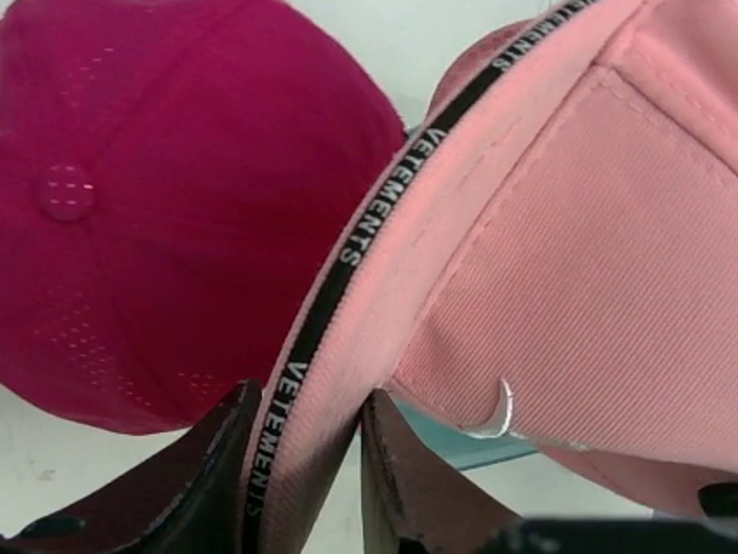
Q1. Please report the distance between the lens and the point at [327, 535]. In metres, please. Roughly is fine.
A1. 0.53 m.

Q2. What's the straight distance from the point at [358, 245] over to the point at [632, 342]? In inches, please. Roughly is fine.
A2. 3 in.

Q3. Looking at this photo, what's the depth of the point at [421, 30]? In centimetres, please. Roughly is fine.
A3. 57 cm.

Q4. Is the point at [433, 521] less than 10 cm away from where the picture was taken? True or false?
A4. True.

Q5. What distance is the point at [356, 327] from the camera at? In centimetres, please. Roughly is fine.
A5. 11 cm.

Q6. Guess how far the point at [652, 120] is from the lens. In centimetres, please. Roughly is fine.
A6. 15 cm.

